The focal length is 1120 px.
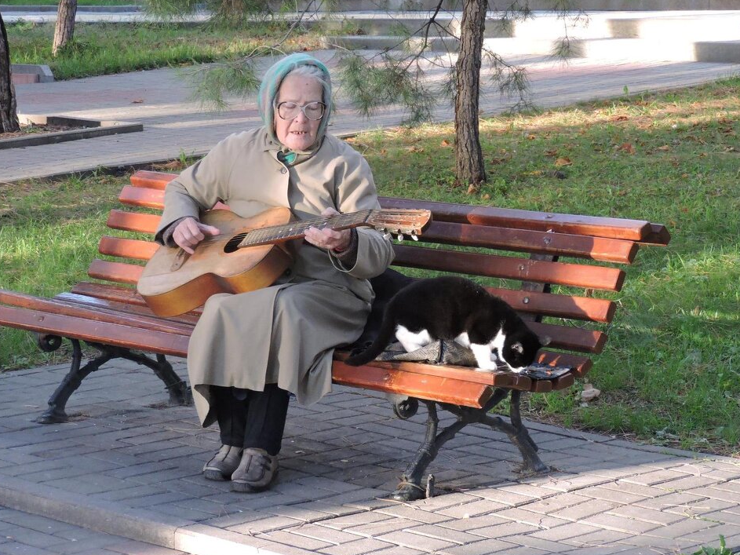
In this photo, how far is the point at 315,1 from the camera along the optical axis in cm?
799

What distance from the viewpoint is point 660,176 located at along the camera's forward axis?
798 centimetres

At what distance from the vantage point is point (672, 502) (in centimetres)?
388

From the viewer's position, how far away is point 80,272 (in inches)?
276

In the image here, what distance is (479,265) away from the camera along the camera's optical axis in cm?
447

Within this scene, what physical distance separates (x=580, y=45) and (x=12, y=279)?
1029cm

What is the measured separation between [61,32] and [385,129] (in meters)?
9.79

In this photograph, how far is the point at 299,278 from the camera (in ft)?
14.0

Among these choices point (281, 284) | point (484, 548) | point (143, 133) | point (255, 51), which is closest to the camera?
point (484, 548)

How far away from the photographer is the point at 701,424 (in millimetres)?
4719

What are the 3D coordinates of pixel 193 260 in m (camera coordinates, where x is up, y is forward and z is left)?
(0.07, 4.35, 0.68)

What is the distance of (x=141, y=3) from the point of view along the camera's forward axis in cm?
735

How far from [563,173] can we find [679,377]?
138 inches

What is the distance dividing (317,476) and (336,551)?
79cm

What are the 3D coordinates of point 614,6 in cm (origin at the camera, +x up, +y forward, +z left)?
(461, 1905, -417)

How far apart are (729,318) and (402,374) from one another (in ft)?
8.14

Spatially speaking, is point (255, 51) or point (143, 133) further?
point (143, 133)

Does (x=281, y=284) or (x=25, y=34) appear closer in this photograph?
(x=281, y=284)

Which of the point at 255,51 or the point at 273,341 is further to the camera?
the point at 255,51

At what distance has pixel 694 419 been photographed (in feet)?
15.6

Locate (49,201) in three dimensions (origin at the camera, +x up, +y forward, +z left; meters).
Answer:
(0.60, 8.86, 2.51)

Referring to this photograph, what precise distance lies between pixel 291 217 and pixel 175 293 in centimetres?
53

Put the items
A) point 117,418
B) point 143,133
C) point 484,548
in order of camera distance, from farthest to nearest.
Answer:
point 143,133
point 117,418
point 484,548
